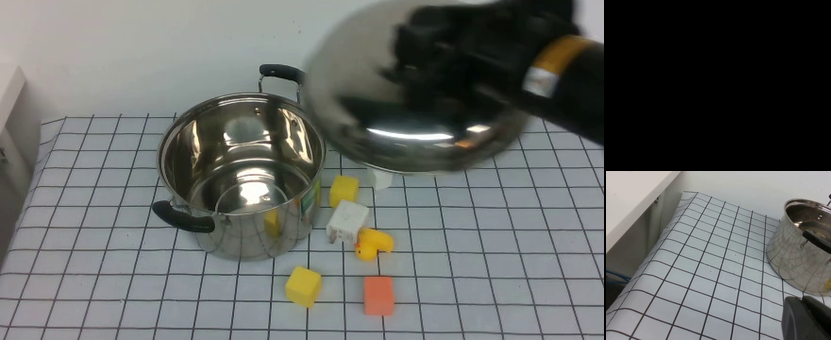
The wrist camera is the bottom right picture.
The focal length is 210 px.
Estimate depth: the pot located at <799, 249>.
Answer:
Looks like 0.46m.
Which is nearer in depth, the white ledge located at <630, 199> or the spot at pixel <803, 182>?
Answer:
Pretty sure it's the white ledge located at <630, 199>.
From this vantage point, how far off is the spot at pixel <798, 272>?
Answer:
The spot at pixel <798, 272> sits about 0.48m away.
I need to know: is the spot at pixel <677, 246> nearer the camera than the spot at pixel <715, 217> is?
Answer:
Yes
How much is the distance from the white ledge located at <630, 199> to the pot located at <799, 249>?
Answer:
Approximately 0.39m.
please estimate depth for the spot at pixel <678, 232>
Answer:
Around 0.54m.
